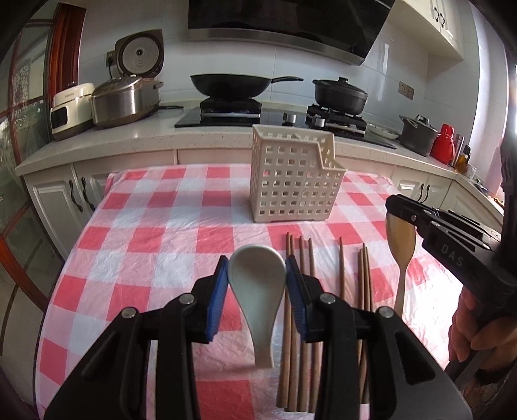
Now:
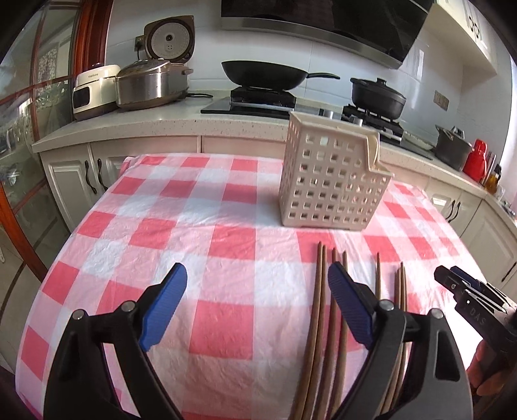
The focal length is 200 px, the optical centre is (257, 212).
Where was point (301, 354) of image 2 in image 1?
[282, 326]
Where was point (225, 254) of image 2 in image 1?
[210, 250]
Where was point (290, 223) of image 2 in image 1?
[260, 219]
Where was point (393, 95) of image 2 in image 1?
[354, 93]
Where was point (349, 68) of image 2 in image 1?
[313, 69]
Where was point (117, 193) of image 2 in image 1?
[108, 208]
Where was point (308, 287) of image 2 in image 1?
hidden
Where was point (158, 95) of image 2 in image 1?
[133, 112]
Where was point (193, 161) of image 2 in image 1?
[172, 173]
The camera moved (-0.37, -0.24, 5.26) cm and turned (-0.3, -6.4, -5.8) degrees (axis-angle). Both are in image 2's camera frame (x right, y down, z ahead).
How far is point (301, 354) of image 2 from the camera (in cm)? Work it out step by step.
Match in image 1: (282, 326)
Lens distortion: too large to triangulate
Depth ≈ 14.4 cm
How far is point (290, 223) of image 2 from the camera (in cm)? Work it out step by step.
Match in image 1: (260, 219)
Lens distortion: small
With the camera's turn undone = (260, 219) rotated by (0.3, 6.4, 5.8) degrees = (282, 219)
Disparity in x = 282 − 290 = -8 px, too small to triangulate
Depth ≈ 27.8 cm
